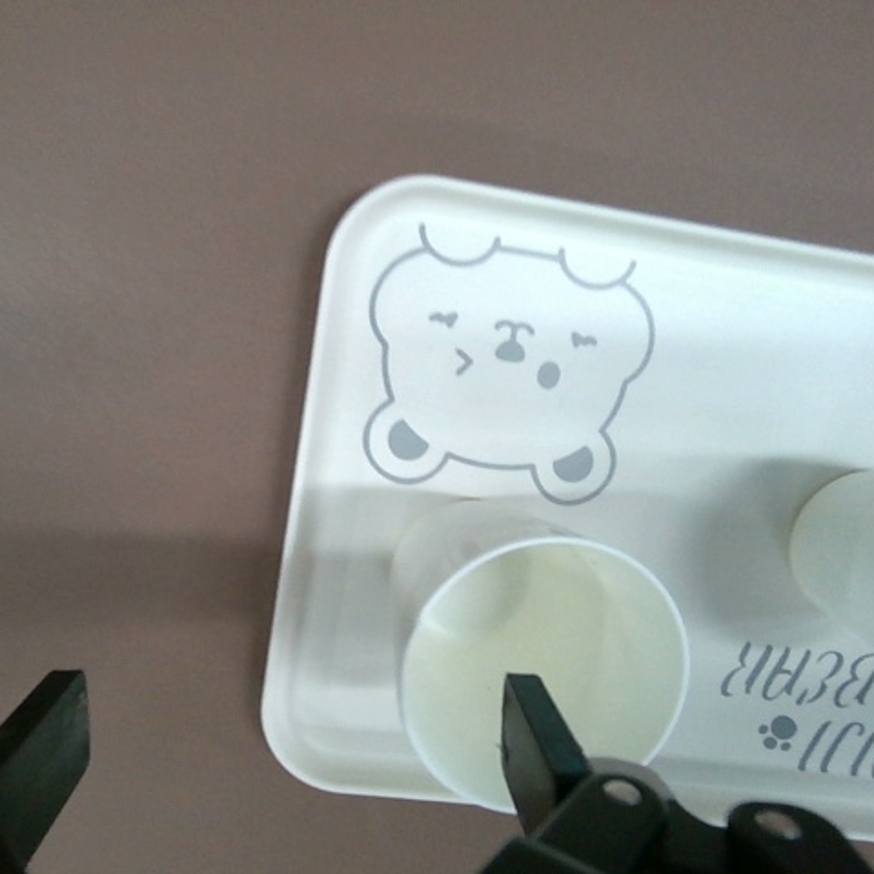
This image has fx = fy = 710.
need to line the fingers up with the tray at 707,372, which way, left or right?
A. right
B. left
A
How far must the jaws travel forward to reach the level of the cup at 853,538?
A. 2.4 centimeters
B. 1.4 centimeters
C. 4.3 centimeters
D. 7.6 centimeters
D
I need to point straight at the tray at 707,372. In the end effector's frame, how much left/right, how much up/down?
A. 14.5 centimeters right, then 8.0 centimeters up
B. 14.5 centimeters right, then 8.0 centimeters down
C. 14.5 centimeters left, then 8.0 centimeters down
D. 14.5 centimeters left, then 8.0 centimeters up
A
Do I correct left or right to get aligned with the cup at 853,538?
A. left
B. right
B
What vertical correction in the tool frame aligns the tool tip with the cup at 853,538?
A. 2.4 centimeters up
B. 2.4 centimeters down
A
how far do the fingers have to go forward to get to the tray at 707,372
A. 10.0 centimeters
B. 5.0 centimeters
A
